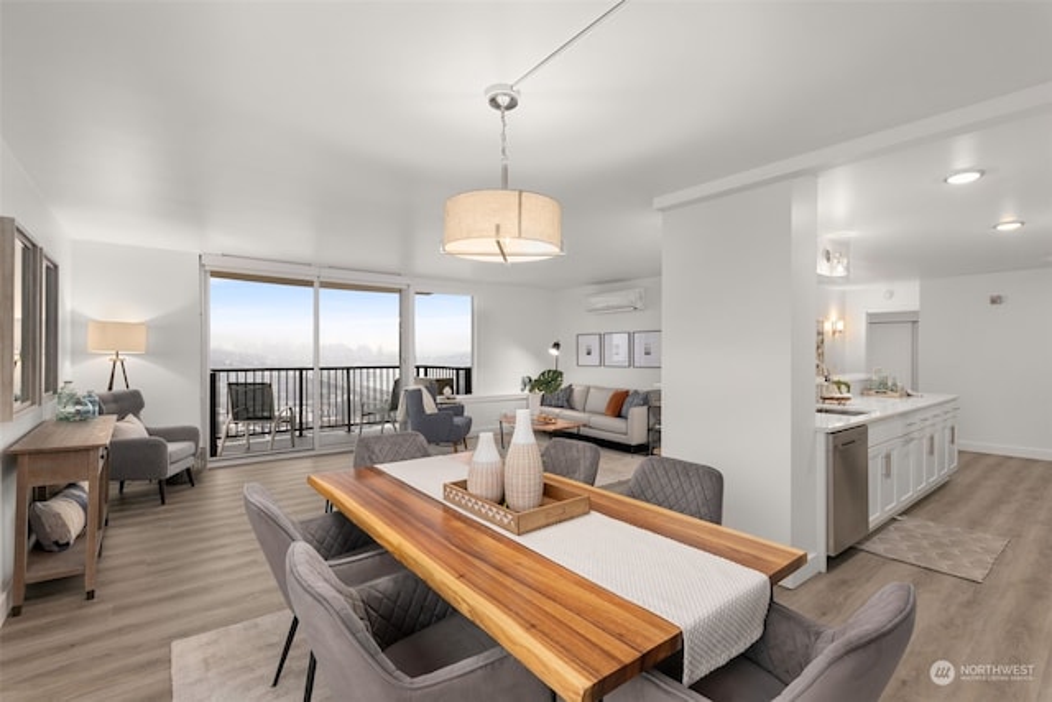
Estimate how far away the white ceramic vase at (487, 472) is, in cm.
184.7
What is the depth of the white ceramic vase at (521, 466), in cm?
173.6
